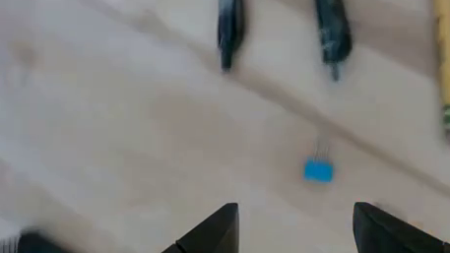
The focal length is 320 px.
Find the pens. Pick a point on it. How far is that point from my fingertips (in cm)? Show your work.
Where the fingertips would meet: pixel (298, 213), depth: about 11.0 cm
Pens: pixel (229, 17), depth: about 17.0 cm
Forward = object depth - fingertip depth = 17.0 - 11.0 = 6.0 cm
Right of the fingertips: about -3.1 cm
Down from the fingertips: about -9.4 cm
Distance = sqrt(forward^2 + right^2 + down^2) = sqrt(6.0^2 + (-3.1)^2 + (-9.4)^2) = 11.6 cm
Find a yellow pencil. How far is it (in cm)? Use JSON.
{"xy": [447, 57], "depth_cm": 14.7}
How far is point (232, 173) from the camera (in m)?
0.193
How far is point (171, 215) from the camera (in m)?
0.211
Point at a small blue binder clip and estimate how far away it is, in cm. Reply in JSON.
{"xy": [318, 170], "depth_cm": 17.3}
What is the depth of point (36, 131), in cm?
23.4
